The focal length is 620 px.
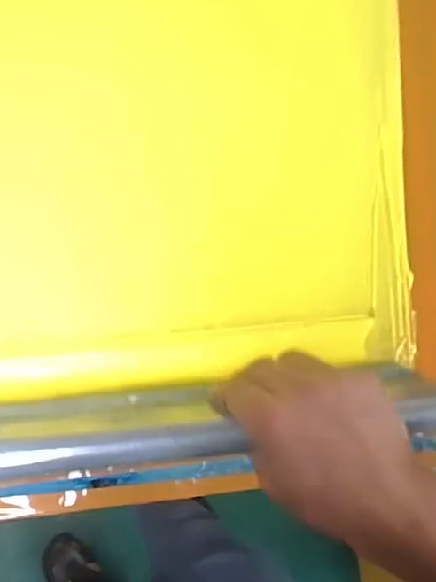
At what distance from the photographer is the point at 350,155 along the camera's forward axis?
54.8cm

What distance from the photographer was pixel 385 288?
534 mm

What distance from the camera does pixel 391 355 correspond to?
1.718ft

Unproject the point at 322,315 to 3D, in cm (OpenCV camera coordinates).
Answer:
(8.3, 2.7, 52.5)

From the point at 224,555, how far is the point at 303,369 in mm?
394

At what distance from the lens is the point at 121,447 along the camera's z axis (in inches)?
13.35

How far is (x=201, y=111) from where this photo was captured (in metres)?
0.56

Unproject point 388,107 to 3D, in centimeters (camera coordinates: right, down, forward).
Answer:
(13.5, -13.9, 56.8)

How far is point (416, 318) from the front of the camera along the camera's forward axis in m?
0.54

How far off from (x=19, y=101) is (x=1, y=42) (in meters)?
0.04

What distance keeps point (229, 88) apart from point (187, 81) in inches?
1.36

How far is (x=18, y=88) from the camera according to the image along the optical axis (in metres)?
0.53

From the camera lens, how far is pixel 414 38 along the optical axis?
1.909 feet

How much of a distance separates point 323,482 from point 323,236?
26.5 cm

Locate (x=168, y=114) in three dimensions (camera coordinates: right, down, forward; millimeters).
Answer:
(-44, -137, 556)

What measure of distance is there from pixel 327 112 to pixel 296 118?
25mm

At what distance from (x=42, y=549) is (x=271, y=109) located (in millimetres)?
1053

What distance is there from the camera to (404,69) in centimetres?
57.9
